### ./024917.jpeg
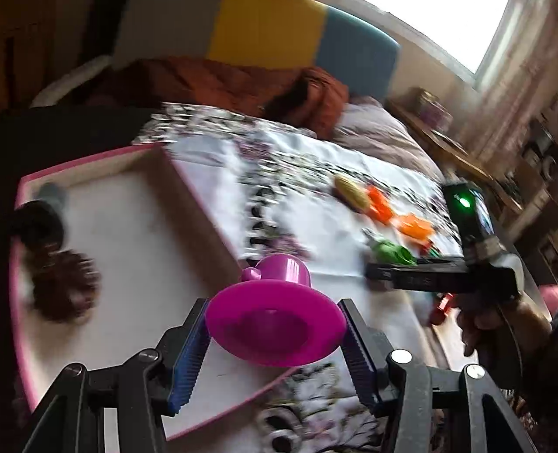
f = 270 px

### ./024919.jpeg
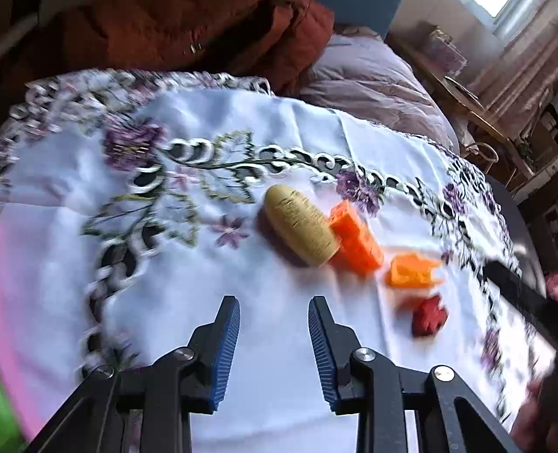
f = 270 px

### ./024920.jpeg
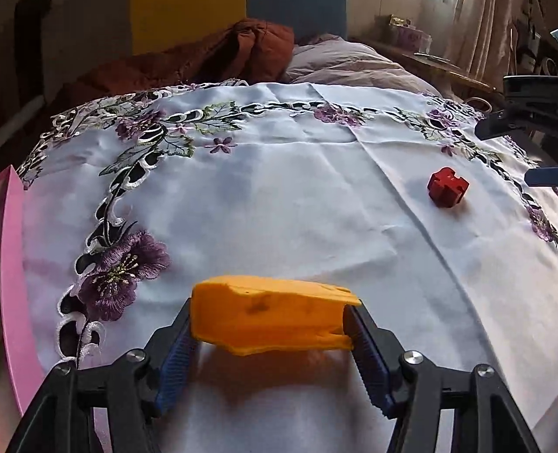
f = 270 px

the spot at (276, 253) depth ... 14.8 centimeters
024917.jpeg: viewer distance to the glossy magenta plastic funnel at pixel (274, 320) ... 10.4 centimeters
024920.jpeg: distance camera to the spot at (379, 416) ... 8.6 centimeters
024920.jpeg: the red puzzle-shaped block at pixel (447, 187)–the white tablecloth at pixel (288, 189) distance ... 13.7 centimeters
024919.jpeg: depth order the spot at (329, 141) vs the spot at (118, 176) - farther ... the spot at (329, 141)
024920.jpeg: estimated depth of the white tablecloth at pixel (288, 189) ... 18.9 centimeters
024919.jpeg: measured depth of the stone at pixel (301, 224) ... 19.9 centimeters
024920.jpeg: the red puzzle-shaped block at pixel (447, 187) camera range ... 19.5 centimeters
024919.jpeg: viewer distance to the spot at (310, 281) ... 20.4 centimeters
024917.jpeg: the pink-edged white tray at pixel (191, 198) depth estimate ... 25.4 centimeters
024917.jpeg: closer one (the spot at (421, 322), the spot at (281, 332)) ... the spot at (281, 332)
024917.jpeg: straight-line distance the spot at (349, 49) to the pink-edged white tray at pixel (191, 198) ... 96.7 centimeters
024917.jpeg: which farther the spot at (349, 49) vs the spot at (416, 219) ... the spot at (349, 49)
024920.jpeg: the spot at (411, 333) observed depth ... 11.6 centimeters
